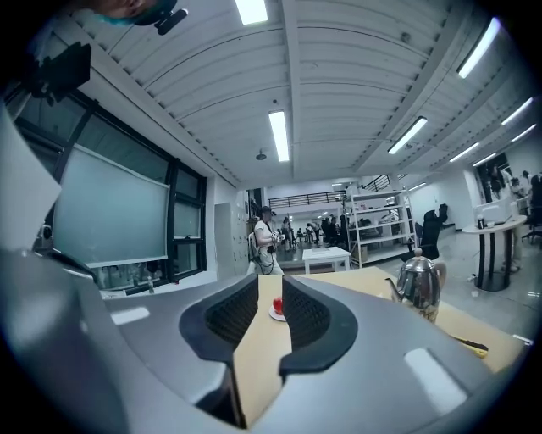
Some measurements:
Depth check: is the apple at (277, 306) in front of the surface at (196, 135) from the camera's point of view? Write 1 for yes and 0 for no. 1
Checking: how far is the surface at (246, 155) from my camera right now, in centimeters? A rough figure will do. 267 cm
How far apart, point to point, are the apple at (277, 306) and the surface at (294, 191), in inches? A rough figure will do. 211 in
